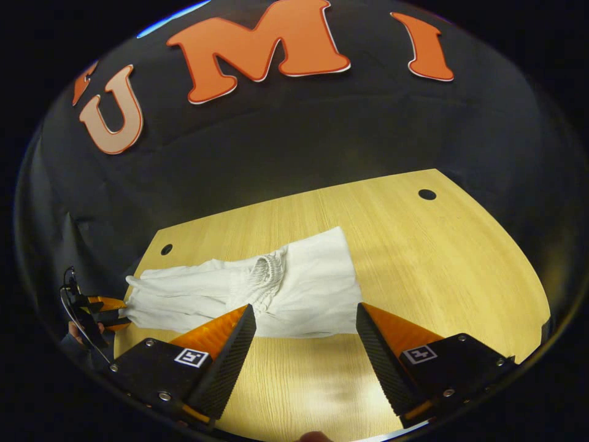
> Check: pixel (x=318, y=240) nearer than 600 mm to camera?
A) No
B) Yes
B) Yes
> Check: pixel (x=179, y=228) nearer than 300 mm to camera?
A) No
B) Yes
A) No
> Check: pixel (x=245, y=267) nearer than 900 mm to camera?
A) No
B) Yes
B) Yes
> Check: pixel (x=256, y=266) nearer than 760 mm to camera?
A) No
B) Yes
B) Yes
> Check: pixel (x=291, y=86) nearer than 200 mm to camera?
A) No
B) Yes
A) No
> Check: pixel (x=253, y=264) nearer than 300 mm to camera?
A) Yes
B) No
B) No
> If I drew a straight line from pixel (x=179, y=228) to pixel (x=318, y=240), how long would it be?
A) 345 mm
B) 204 mm
C) 584 mm
D) 989 mm
C) 584 mm
> Looking at this photo, what's the depth of pixel (x=223, y=177)?
A) 549 mm
B) 281 mm
A) 549 mm
